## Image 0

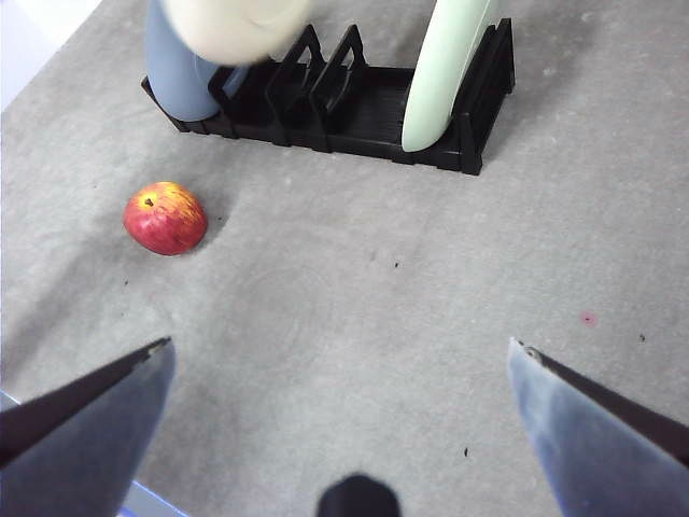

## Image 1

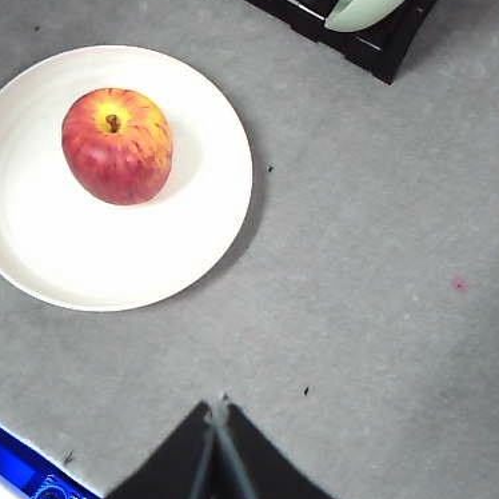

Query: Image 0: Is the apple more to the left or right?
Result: left
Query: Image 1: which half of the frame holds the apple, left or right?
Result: left
